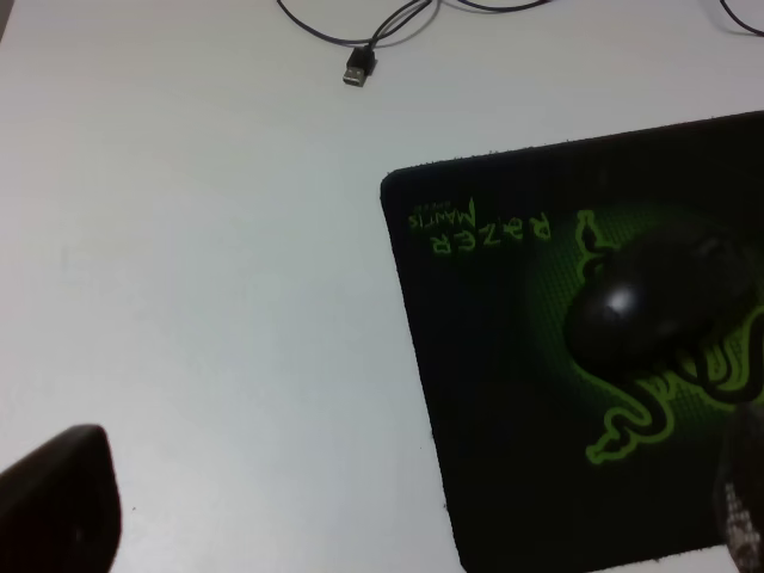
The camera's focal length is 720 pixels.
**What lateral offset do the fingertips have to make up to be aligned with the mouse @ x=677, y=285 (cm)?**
14.1 centimetres to the right

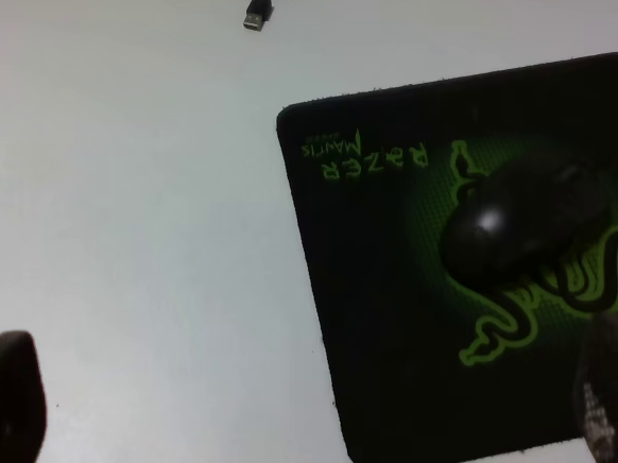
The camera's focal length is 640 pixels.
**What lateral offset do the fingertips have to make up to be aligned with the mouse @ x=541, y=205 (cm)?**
14.2 centimetres to the right

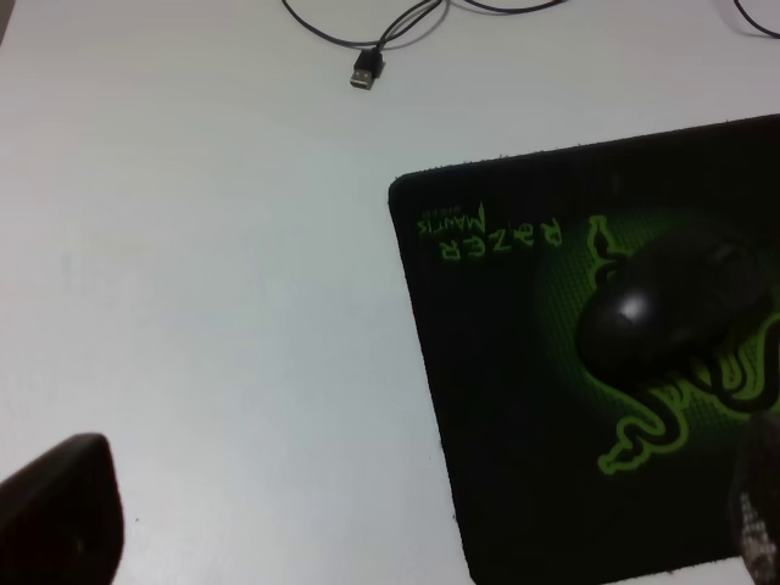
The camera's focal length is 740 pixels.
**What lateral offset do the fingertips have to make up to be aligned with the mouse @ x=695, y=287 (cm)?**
14.4 centimetres to the right

